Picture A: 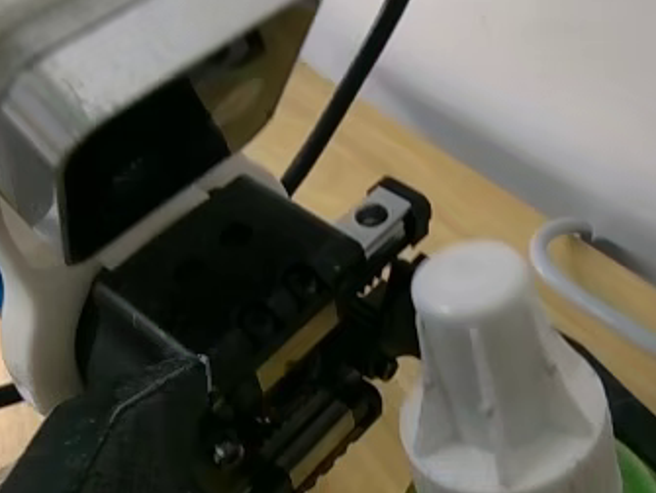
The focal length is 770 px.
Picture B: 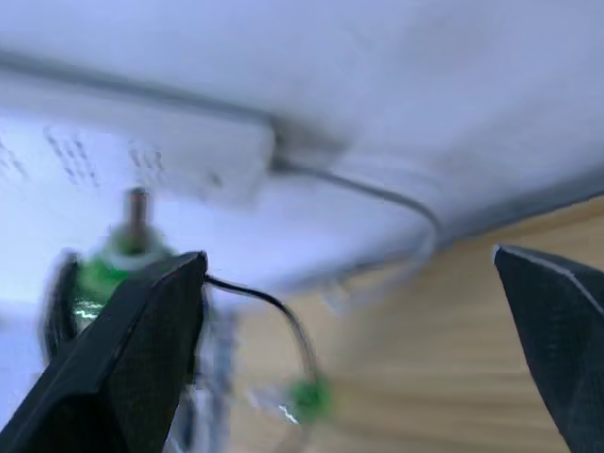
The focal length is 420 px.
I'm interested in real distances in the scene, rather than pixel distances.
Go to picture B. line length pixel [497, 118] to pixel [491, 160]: 0.049m.
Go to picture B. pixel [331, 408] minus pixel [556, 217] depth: 0.171m.
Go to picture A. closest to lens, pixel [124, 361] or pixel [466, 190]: Pixel [124, 361].
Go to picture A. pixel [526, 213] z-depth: 0.381m.
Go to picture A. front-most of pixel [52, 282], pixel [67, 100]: Pixel [67, 100].
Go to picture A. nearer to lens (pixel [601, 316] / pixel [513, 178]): Pixel [601, 316].
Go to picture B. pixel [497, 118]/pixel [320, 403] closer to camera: Pixel [497, 118].
